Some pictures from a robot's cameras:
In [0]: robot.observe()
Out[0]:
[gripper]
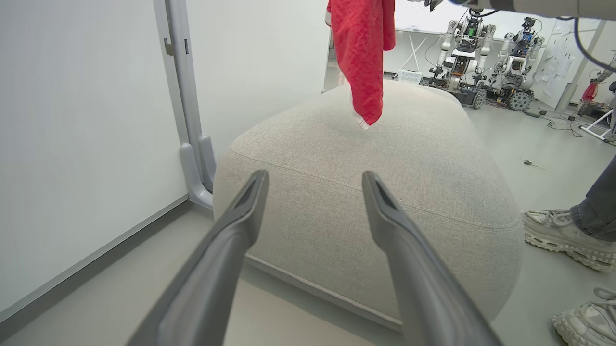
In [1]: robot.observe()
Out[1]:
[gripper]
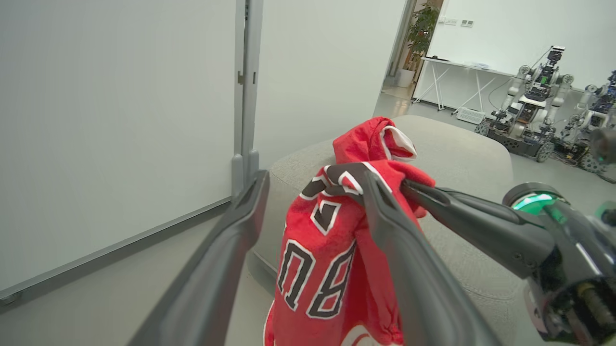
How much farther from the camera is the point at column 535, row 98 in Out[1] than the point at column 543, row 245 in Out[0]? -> 51 inches
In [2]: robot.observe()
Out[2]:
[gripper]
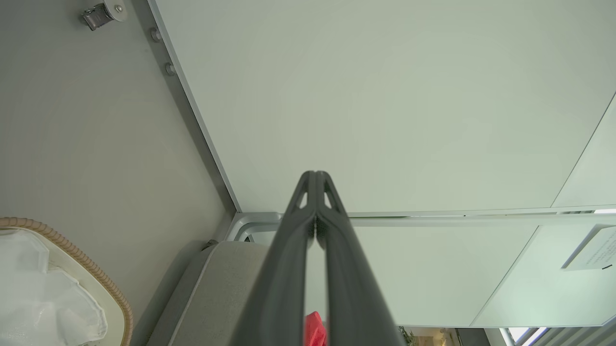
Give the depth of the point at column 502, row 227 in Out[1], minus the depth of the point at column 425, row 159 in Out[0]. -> -11 inches
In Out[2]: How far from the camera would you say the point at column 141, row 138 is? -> ~23 inches
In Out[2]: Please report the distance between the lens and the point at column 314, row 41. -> ~22 inches
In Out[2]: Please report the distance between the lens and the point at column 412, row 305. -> ~46 inches
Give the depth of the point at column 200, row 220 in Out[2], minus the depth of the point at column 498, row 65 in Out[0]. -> -72 inches
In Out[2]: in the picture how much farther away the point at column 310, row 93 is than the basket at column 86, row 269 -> ~12 inches
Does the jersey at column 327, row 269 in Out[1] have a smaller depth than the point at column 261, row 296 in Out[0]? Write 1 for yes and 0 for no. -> 1
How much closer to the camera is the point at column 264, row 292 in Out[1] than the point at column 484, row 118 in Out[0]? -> 58 inches
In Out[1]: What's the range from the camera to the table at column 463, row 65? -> ~128 inches
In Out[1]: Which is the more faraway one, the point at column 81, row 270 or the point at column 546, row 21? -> the point at column 546, row 21
